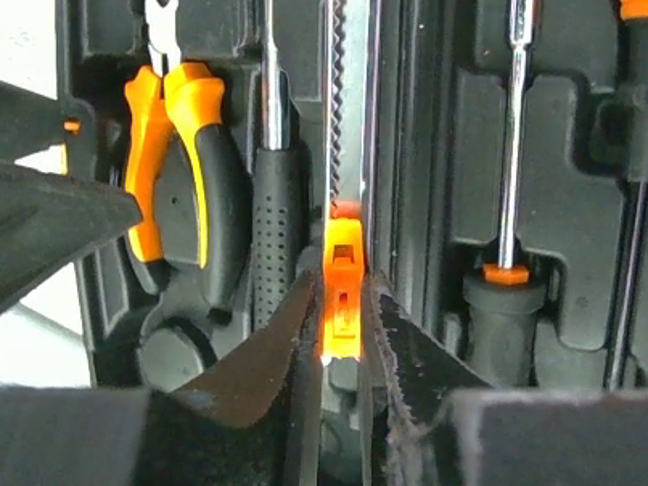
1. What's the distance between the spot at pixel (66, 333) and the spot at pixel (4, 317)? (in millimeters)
51
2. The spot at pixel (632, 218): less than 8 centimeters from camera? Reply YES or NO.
NO
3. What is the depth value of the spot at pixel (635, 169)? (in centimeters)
16.4
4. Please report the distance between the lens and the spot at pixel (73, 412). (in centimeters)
3.4
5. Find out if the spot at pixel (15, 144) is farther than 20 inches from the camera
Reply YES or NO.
NO
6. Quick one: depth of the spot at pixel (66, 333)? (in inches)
13.4
